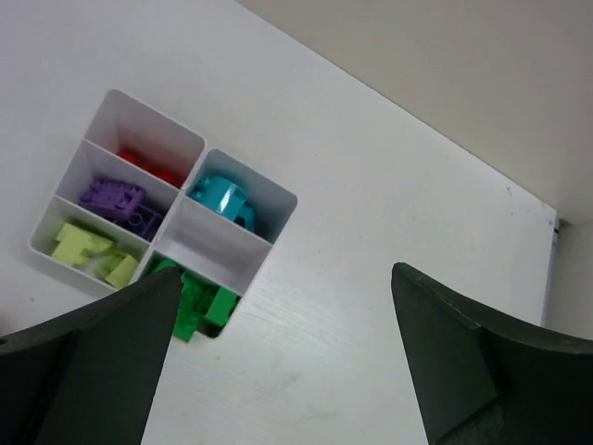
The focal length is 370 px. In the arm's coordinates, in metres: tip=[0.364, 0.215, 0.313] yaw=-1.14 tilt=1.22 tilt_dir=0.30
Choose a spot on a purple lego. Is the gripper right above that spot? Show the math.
Purple lego: pixel (114, 199)
Where the gripper would land: (218, 313)
Offset right in the picture ≈ -0.103 m
Offset up in the picture ≈ 0.106 m
Picture right, in the arm's axes = (cos(yaw), sin(yaw)) = (cos(-1.14), sin(-1.14)) = (0.418, -0.909)
Picture up, in the arm's axes = (-sin(yaw), cos(yaw)) = (0.909, 0.418)
Move = offset right × picture right + offset up × picture up = -0.103 × (0.418, -0.909) + 0.106 × (0.909, 0.418) = (0.053, 0.138) m
Target = tip + move = (0.364, 0.215) + (0.053, 0.138) = (0.417, 0.353) m
Distance to move = √(0.053² + 0.138²) = 0.148 m
Lined up (within 0.02 m)? 0.148 ≥ 0.02, so no
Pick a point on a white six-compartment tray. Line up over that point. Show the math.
White six-compartment tray: pixel (210, 246)
Where the gripper would land: (218, 313)
Offset right in the picture ≈ -0.004 m
Offset up in the picture ≈ 0.081 m
Picture right, in the arm's axes = (cos(yaw), sin(yaw)) = (cos(-1.14), sin(-1.14)) = (0.418, -0.909)
Picture up, in the arm's axes = (-sin(yaw), cos(yaw)) = (0.909, 0.418)
Move = offset right × picture right + offset up × picture up = -0.004 × (0.418, -0.909) + 0.081 × (0.909, 0.418) = (0.072, 0.037) m
Target = tip + move = (0.364, 0.215) + (0.072, 0.037) = (0.436, 0.252) m
Distance to move = √(0.072² + 0.037²) = 0.081 m
Already lined up (within 0.02 m)? 0.081 ≥ 0.02, so no
